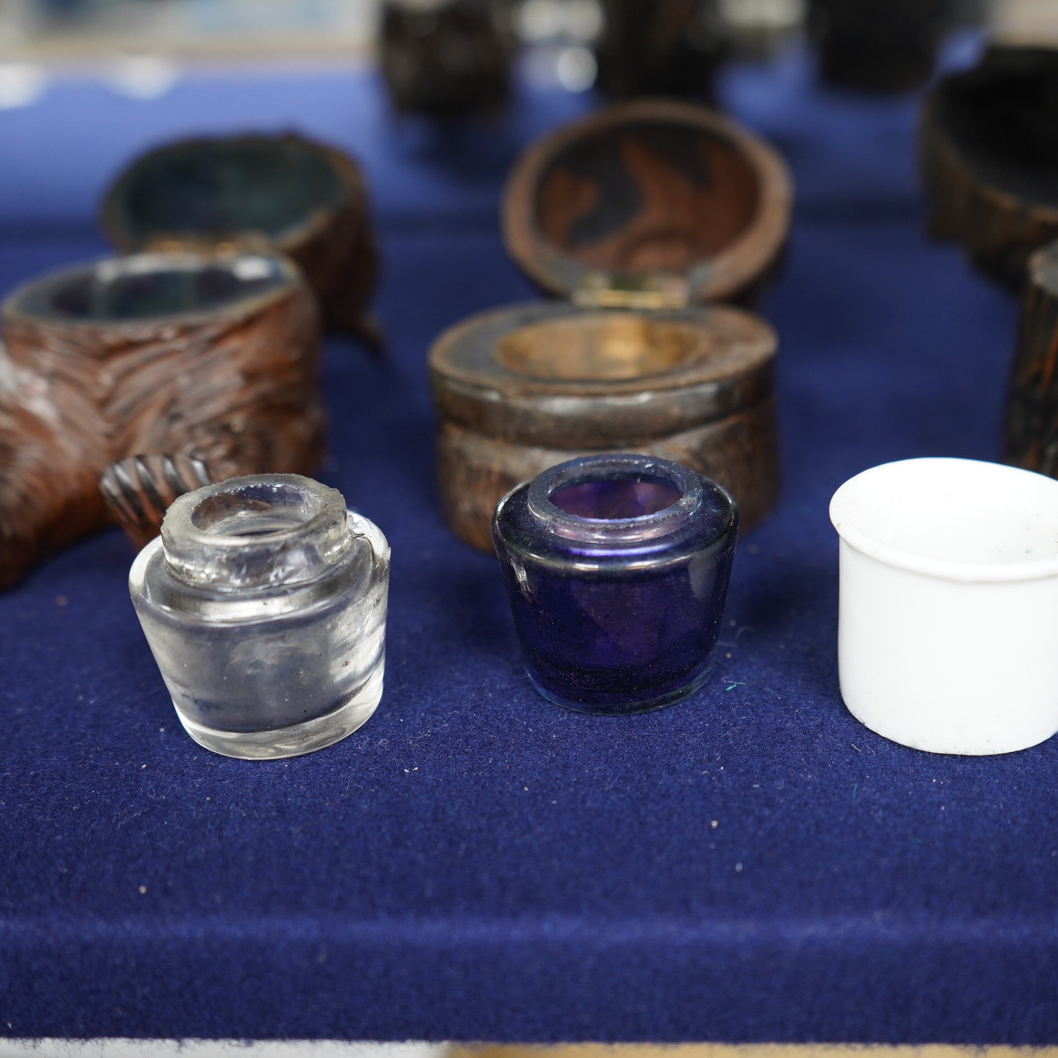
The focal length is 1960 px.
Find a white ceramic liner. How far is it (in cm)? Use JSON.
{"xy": [964, 601], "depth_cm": 25.6}
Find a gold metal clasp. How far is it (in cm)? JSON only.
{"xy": [633, 292], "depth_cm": 34.8}
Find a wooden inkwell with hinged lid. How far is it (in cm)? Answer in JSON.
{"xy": [623, 312], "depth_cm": 33.9}
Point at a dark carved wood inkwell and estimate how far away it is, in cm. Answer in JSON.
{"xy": [118, 408], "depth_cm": 31.7}
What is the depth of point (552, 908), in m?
0.250
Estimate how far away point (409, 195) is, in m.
0.483
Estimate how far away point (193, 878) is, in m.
0.255
